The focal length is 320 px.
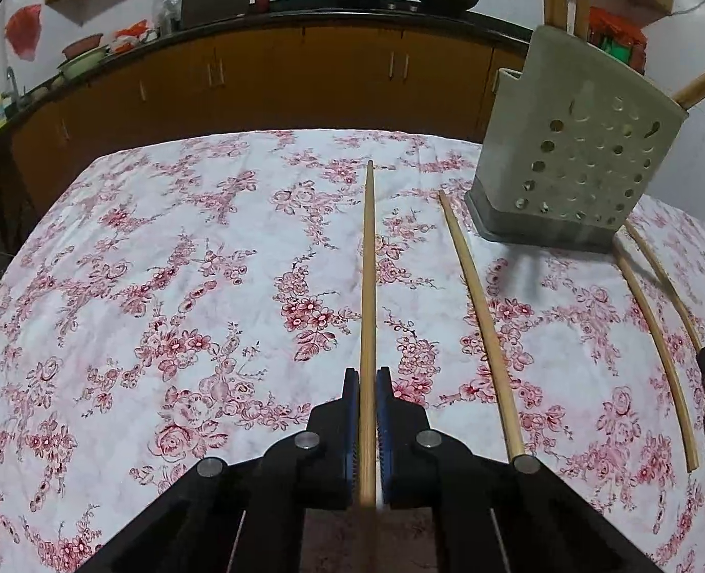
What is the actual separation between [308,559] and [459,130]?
4.876ft

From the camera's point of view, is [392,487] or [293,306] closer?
[392,487]

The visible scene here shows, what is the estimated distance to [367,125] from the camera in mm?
1251

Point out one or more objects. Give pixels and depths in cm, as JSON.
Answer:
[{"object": "flowered tablecloth", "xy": [163, 299], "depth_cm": 15.4}]

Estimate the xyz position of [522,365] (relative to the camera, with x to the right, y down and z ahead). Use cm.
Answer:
(8.3, 3.9, 13.6)

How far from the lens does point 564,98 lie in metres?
0.114

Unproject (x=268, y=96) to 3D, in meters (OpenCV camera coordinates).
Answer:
(-0.364, -0.809, 1.141)

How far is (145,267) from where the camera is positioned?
0.558ft

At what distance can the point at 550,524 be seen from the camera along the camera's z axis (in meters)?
0.042

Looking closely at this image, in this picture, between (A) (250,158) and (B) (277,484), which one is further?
(A) (250,158)

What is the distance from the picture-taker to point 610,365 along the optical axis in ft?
0.438

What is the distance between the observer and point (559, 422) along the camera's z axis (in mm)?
116

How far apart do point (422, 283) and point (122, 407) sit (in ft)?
0.554

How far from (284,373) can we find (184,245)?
4.48 inches

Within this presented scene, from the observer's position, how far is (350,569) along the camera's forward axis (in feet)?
0.262

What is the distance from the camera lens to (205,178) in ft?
0.775

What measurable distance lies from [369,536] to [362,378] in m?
0.066

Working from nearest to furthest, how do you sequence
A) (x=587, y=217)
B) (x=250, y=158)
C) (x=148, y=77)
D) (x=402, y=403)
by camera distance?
(x=402, y=403) < (x=587, y=217) < (x=250, y=158) < (x=148, y=77)
